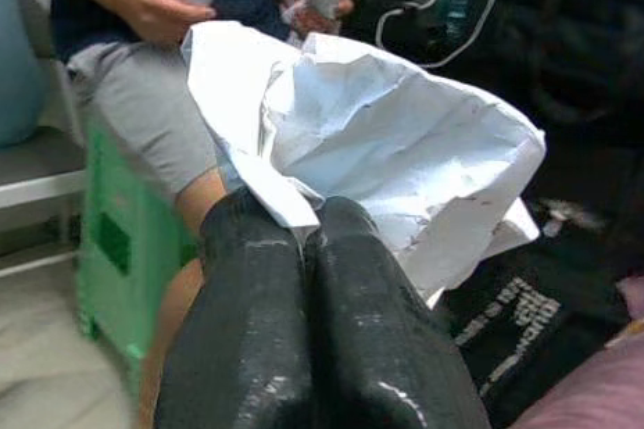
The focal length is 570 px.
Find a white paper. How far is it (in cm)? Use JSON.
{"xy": [331, 117], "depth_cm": 10.7}
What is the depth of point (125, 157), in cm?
78.4
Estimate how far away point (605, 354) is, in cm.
71.1
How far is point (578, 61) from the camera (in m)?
0.861
